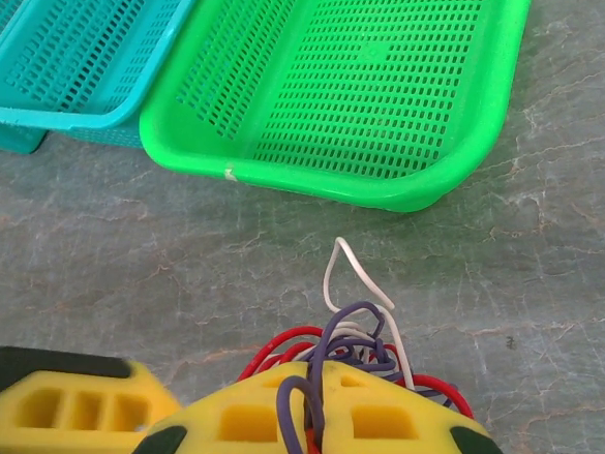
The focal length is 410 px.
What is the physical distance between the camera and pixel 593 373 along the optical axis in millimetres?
227

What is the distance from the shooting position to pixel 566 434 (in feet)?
0.728

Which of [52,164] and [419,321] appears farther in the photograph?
[52,164]

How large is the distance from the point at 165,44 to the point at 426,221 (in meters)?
0.244

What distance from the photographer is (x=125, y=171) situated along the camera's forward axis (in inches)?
17.86

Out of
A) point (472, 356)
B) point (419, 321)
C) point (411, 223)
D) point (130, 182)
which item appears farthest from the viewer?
point (130, 182)

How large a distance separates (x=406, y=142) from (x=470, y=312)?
0.467 feet

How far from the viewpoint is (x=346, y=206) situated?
13.05 inches

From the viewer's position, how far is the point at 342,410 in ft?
0.226

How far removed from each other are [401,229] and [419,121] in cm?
9.3

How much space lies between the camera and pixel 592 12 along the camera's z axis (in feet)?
1.027

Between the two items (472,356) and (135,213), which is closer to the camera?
(472,356)

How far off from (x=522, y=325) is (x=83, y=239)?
422 mm

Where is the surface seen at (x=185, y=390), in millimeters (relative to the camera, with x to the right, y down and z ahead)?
(-93, 131, 324)

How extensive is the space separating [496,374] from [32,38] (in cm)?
56.3

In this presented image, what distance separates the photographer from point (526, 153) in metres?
0.291

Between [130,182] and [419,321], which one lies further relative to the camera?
[130,182]

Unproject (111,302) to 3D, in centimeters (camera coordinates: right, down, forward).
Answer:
(-18.2, 7.2, 39.0)

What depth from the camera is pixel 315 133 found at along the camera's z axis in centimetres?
36.3

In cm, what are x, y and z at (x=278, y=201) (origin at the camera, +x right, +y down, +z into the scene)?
(-2.1, -2.3, 36.0)

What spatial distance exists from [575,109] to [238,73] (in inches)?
11.15

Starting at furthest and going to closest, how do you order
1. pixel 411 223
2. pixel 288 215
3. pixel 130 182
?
pixel 130 182 > pixel 288 215 > pixel 411 223

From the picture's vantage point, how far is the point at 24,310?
0.431 m
